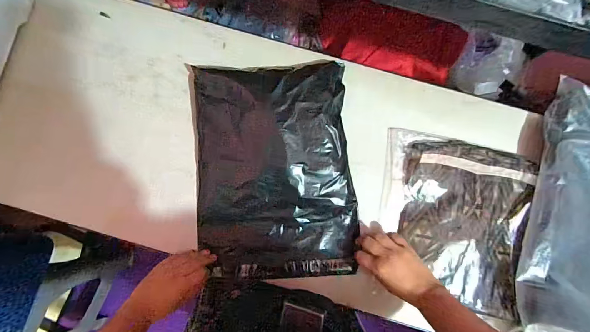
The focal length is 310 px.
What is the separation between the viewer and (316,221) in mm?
564

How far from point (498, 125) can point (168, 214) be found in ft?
2.210

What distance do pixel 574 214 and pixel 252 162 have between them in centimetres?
57.7

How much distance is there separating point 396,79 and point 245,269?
1.581ft

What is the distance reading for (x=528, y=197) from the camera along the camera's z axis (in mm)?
579

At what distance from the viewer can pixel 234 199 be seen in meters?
0.558

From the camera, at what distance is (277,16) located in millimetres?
996

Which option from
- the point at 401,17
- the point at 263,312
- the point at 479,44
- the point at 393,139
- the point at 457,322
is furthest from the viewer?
the point at 479,44

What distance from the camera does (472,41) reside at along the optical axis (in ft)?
3.257

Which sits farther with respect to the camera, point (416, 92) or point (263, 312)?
point (416, 92)

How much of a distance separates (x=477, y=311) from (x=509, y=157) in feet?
0.935

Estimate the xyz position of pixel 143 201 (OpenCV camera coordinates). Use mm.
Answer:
(-302, 71, 586)

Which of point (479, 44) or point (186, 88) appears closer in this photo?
point (186, 88)

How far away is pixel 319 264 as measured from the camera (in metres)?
0.565

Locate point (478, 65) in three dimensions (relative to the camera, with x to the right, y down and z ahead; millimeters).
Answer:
(565, -310, 998)

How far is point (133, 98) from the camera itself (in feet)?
1.858

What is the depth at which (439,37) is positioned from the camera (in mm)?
865

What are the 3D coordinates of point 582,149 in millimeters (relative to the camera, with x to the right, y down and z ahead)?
(504, -29, 577)

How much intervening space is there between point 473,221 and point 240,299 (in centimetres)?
44.3

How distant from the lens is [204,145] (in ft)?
1.799

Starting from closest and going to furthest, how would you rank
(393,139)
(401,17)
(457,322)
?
(457,322) < (393,139) < (401,17)

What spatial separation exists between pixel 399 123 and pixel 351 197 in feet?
0.694
